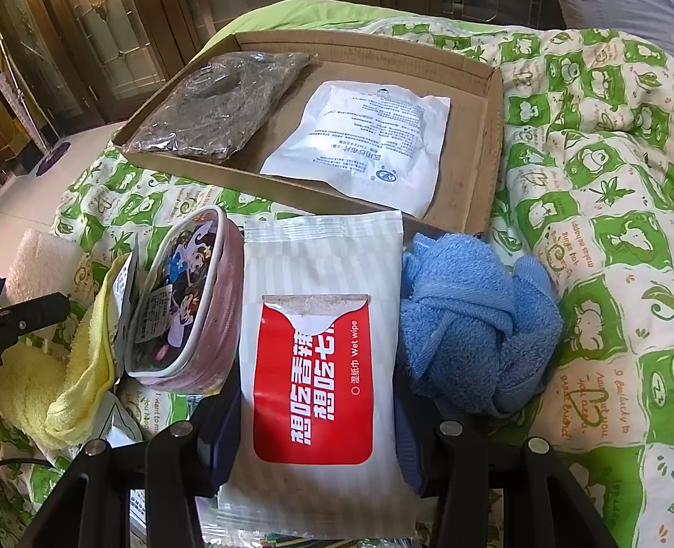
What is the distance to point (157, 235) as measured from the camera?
0.636 feet

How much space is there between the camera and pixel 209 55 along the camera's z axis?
256 mm

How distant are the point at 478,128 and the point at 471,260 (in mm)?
174

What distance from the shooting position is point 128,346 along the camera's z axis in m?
0.13

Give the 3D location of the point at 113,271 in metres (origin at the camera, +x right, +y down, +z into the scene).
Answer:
(-0.133, -0.003, 0.149)

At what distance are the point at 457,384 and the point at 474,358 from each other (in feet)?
0.04

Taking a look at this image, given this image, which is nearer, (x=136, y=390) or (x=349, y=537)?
(x=349, y=537)

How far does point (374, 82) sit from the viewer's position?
25.0 centimetres

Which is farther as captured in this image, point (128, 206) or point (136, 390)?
point (128, 206)

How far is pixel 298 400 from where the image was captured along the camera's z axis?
92 mm

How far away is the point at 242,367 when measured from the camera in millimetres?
98

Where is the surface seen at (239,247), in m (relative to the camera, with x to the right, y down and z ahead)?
(-0.048, -0.014, 0.148)

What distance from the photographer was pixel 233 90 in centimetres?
22.6

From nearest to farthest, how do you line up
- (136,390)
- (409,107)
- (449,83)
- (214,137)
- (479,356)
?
(479,356) < (136,390) < (214,137) < (409,107) < (449,83)

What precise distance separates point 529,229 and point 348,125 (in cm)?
14.2

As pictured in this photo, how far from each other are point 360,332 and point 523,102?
26.9 centimetres

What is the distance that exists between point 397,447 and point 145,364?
116 mm

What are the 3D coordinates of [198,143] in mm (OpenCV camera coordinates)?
(-95, -93, 186)

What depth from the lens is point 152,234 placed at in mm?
193

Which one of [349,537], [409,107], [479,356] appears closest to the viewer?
[349,537]

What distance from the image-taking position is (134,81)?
3.585 feet

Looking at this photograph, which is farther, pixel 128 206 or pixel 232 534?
pixel 128 206

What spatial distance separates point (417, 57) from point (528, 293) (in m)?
0.25
